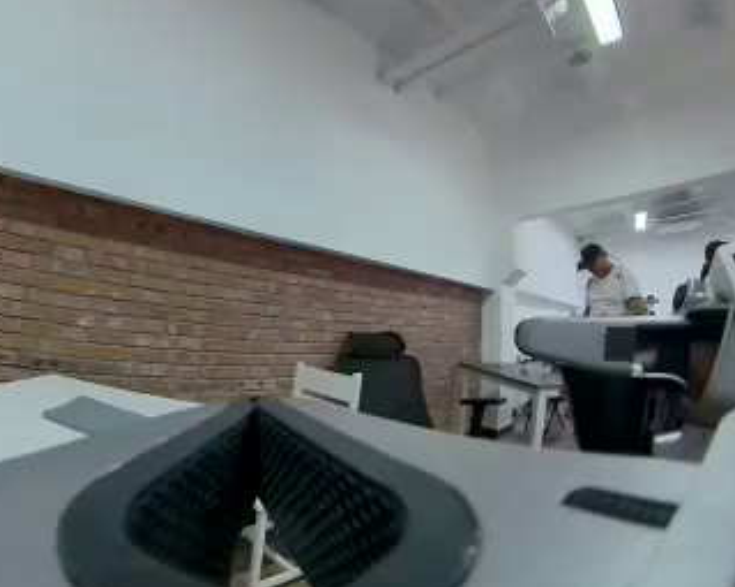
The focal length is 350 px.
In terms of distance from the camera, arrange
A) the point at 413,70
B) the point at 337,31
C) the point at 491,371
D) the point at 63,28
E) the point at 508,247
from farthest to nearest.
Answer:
the point at 508,247, the point at 491,371, the point at 413,70, the point at 337,31, the point at 63,28

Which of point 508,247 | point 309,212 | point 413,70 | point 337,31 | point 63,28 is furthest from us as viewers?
point 508,247

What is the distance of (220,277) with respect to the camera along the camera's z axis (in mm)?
1441

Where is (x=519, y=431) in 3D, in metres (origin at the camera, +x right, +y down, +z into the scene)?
(1.469, 1.314, 3.407)

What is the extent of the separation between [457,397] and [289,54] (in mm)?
2914

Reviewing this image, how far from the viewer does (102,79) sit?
2.838 ft

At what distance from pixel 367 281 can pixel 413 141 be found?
1.143 m

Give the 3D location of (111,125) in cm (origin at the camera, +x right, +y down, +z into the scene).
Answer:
(-90.1, -59.7, 91.9)

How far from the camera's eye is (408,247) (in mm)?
2357

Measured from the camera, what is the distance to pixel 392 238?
2218mm

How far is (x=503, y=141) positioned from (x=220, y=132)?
339.6 centimetres

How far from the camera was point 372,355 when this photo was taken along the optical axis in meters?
1.982

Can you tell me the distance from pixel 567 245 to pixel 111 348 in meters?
6.420

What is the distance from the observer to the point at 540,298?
4.408 meters

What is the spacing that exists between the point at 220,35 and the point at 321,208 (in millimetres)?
1026

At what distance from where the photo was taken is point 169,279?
1.252 meters

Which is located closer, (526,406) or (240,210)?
(240,210)

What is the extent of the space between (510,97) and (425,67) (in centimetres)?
151.2

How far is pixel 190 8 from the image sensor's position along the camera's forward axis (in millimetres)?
1125

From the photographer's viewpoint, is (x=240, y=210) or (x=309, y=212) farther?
(x=309, y=212)

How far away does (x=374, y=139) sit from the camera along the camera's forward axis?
2134 millimetres

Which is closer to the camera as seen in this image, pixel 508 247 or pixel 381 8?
pixel 381 8

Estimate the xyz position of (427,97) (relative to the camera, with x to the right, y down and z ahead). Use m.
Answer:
(0.602, -1.639, 2.798)
